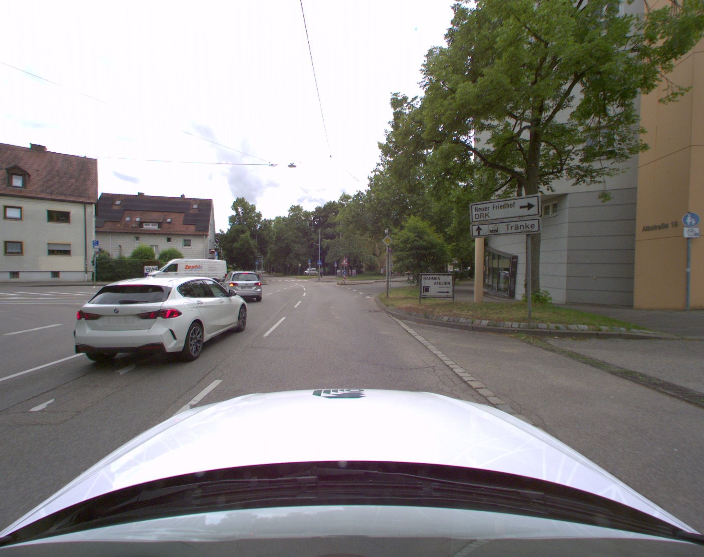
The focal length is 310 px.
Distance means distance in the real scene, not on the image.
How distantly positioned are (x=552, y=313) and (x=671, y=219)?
665cm

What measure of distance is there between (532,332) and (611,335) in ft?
4.41

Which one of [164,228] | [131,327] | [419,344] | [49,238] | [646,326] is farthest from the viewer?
[164,228]

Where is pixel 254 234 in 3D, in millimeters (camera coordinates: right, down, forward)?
(-15871, -7010, 49643)

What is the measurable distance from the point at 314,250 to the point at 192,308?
2909 inches

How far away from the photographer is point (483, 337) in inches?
279

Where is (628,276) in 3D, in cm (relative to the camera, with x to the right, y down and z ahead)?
(1140, -11, 1377)

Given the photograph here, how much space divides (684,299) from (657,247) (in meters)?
1.98

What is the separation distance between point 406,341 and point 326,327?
8.21ft

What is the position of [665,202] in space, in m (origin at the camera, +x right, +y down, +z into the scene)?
(10.29, -2.49, 10.94)

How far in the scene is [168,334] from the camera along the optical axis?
466 cm

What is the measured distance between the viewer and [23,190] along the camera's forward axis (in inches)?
940

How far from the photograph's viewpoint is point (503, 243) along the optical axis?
21.1 m

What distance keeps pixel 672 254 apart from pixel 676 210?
137 cm

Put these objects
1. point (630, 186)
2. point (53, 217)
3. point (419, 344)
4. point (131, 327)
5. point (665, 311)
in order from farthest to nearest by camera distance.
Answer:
point (53, 217), point (630, 186), point (665, 311), point (419, 344), point (131, 327)

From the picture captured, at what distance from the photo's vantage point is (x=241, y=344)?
21.4ft

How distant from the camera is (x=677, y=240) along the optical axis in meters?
10.5

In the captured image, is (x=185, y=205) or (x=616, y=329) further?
(x=185, y=205)

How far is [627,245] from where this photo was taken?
45.1 feet

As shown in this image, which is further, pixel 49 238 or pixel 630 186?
pixel 49 238

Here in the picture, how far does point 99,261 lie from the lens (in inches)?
1061

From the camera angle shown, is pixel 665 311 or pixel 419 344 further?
pixel 665 311

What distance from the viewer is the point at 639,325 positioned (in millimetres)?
7358
